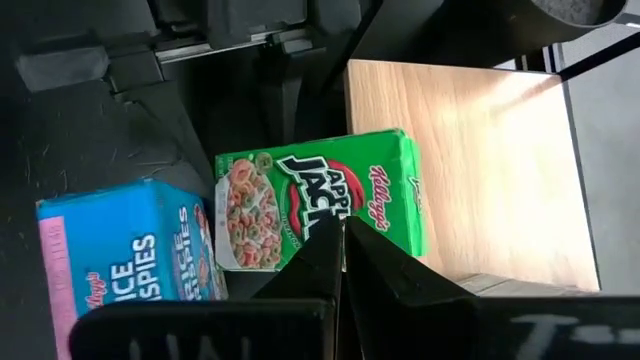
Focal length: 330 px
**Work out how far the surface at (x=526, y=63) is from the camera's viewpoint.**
Seen from the camera, the surface at (x=526, y=63) lies at a depth of 307 millimeters.

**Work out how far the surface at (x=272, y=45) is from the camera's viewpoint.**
Seen from the camera, the surface at (x=272, y=45) lies at a depth of 200 millimeters.

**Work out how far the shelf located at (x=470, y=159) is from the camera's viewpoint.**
Seen from the camera, the shelf located at (x=470, y=159) lies at a depth of 249 millimeters.

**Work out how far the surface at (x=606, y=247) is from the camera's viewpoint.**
Seen from the camera, the surface at (x=606, y=247) lies at a depth of 1336 millimeters.

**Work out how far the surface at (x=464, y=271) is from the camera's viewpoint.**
Seen from the camera, the surface at (x=464, y=271) lies at a depth of 233 millimeters.

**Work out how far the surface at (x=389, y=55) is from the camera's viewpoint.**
Seen from the camera, the surface at (x=389, y=55) lies at a depth of 298 millimeters.

